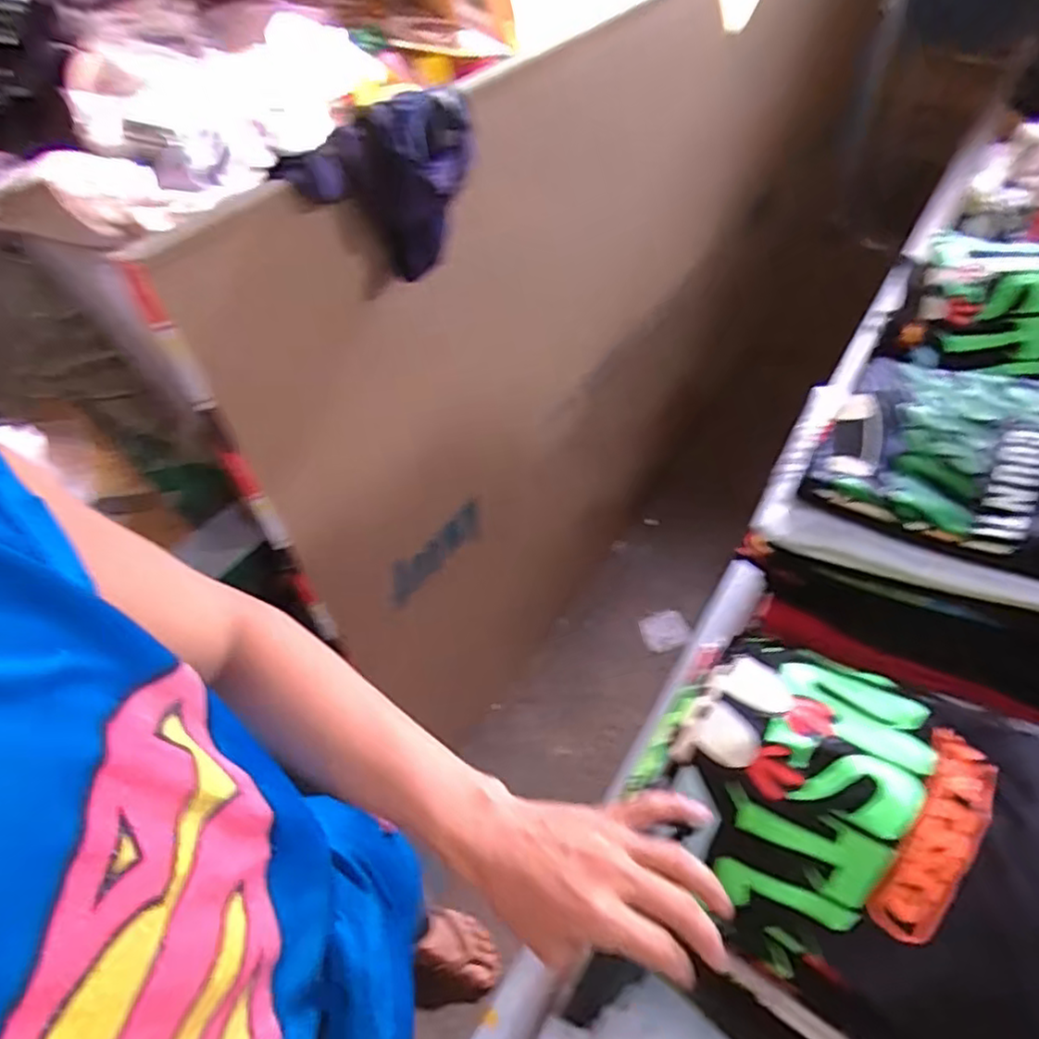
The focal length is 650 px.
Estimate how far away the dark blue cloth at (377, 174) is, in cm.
67.6
